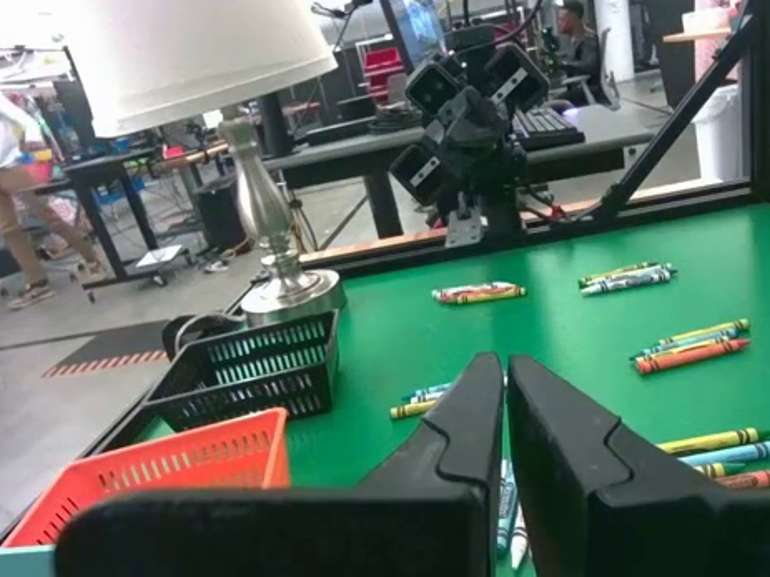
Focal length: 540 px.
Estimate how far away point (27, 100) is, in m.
4.032
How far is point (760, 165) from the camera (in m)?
0.702
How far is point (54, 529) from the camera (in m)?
0.330
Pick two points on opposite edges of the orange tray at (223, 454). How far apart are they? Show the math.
Physical size ≈ 15.8 cm
Edge pixels: (30, 507), (282, 446)
Size in the image = √((282 - 30)² + (507 - 446)²) = 259 px
